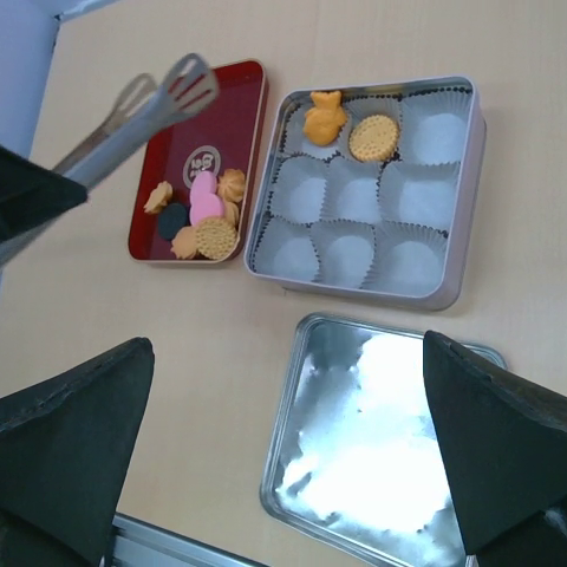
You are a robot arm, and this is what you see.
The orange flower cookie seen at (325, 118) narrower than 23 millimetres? nope
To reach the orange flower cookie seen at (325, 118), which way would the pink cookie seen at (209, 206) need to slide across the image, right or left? right
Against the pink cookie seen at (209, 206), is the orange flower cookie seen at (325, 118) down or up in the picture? up
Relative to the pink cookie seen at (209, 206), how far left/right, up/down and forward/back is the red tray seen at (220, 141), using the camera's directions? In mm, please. 2 millimetres right / 85 millimetres up / 52 millimetres forward
